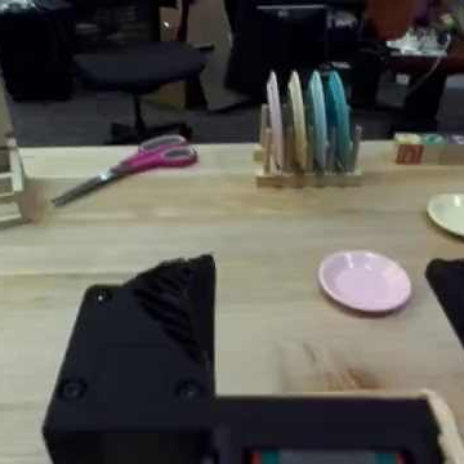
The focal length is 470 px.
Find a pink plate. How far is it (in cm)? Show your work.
Position in the image: (365, 281)
Edge pixels: (319, 269), (410, 292)
Size in pixels = √((410 - 319)² + (292 - 269)²) = 94 px
Real size ≈ 7.9 cm
Depth = focal length · real size / size in pixels = 470 · 7.9 / 94 = 39.5 cm
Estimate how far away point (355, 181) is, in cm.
56.4
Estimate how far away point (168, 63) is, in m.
1.945
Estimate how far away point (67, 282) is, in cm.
43.4
